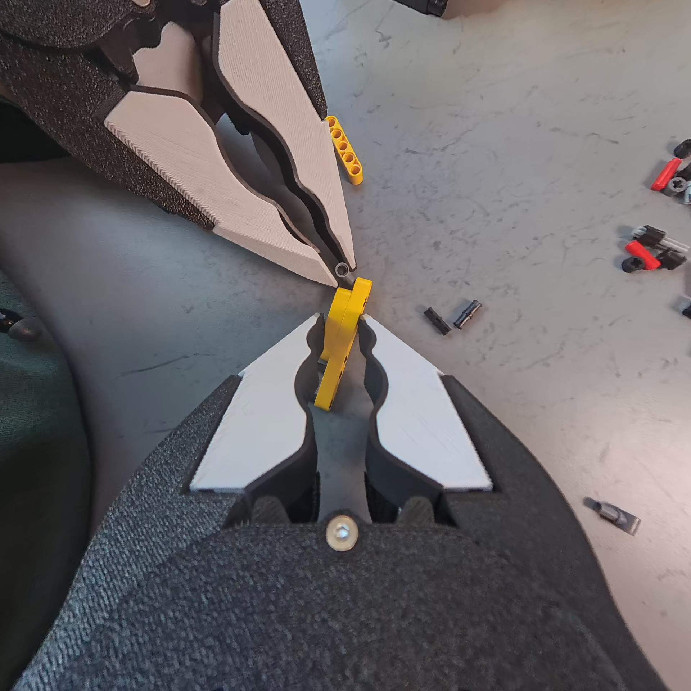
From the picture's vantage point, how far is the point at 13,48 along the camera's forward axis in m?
0.077

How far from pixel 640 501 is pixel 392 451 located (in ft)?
0.476

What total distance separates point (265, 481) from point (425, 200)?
157 mm

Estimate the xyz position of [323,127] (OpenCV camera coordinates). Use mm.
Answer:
(-9, -88, 117)

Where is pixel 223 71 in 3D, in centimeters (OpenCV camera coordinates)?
(-4.1, -9.2, 9.7)

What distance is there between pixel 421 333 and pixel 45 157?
26.5 cm

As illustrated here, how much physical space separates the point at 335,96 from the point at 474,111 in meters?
0.080

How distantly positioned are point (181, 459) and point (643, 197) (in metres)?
0.226

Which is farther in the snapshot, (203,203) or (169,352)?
(169,352)

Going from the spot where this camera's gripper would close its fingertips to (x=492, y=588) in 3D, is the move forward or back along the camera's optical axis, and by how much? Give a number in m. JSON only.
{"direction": "back", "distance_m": 0.108}

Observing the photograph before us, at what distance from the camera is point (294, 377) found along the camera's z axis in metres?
0.093

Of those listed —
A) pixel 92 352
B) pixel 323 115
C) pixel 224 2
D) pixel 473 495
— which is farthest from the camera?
pixel 92 352

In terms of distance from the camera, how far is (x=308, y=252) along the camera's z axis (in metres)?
0.133

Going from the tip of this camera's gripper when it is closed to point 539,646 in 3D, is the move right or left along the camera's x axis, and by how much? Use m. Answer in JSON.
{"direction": "right", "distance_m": 0.027}

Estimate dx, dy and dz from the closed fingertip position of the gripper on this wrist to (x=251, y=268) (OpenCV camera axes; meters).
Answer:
(-0.054, -0.030, 0.014)

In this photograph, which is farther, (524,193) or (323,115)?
(524,193)

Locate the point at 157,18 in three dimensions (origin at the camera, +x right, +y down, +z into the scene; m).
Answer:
(-0.060, -0.104, 0.093)

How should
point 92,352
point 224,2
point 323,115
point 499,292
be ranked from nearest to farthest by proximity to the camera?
point 224,2
point 323,115
point 499,292
point 92,352

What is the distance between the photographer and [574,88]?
0.504 feet

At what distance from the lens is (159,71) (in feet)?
0.341

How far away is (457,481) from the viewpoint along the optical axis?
0.064 metres

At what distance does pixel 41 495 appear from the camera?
0.142 meters

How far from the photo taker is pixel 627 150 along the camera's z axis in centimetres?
14.7

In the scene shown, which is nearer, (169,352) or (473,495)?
(473,495)

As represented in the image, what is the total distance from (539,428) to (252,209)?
16.4cm

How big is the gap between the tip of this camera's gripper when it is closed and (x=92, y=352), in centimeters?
15.5

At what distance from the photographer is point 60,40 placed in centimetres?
7.8
